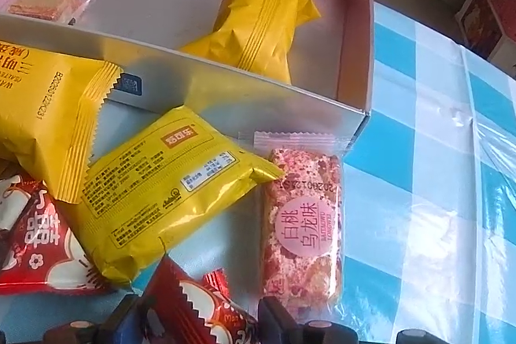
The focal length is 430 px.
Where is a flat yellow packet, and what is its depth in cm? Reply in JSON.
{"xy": [162, 184], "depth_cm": 17.1}
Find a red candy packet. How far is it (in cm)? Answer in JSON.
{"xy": [197, 343], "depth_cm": 11.6}
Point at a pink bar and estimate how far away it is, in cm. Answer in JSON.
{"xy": [298, 218], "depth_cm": 17.5}
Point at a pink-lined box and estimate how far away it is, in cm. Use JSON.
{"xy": [363, 16], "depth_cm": 24.6}
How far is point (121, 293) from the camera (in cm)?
17.2
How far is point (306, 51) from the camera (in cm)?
26.9
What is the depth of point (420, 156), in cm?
23.9
